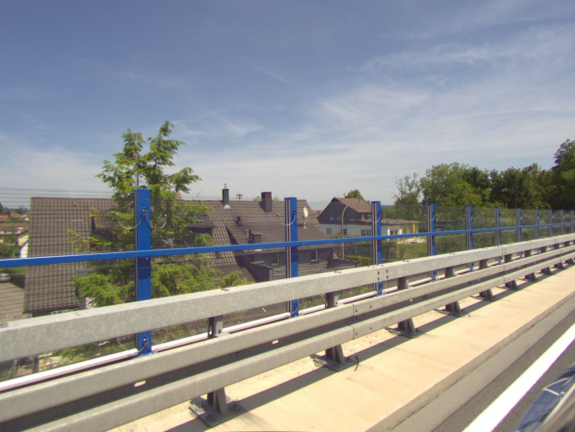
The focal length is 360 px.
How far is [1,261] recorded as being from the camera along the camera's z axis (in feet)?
8.10

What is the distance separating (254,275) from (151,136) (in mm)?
15137

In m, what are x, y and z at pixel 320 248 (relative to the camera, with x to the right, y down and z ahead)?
(2.52, 2.43, 27.54)

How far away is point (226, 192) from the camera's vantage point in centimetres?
2762

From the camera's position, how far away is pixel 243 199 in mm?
28809

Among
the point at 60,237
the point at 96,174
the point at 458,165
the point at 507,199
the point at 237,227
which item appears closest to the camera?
the point at 96,174

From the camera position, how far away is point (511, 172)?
45.0m

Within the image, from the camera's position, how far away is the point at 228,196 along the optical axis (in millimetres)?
27722

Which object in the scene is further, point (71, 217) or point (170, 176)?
point (71, 217)

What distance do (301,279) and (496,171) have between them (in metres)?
38.8

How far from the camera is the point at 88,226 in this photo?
2958 mm

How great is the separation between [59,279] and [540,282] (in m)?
20.3

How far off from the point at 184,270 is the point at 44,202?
1699 centimetres

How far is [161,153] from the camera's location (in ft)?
28.2

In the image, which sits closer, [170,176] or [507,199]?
[170,176]

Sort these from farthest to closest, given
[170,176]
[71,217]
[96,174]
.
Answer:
[71,217]
[170,176]
[96,174]

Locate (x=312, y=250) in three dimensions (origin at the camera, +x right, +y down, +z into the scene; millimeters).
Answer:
(1849, 2450, 27040)

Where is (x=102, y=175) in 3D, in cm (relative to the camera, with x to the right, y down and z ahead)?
(-434, -90, 814)

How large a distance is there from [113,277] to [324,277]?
16.2m

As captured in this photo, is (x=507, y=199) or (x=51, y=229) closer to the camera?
(x=51, y=229)

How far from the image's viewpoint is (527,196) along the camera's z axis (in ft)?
143

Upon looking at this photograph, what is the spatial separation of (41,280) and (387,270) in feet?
107

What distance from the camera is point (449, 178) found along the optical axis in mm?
80946
